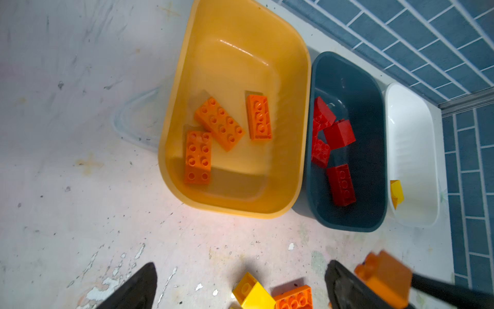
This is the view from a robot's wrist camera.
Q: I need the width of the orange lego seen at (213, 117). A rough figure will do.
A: 3 cm
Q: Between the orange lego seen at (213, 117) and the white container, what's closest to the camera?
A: the orange lego
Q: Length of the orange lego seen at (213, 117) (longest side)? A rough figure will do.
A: 6 cm
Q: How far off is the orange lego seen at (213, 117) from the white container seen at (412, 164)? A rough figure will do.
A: 43 cm
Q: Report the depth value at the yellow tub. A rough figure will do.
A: 28 cm
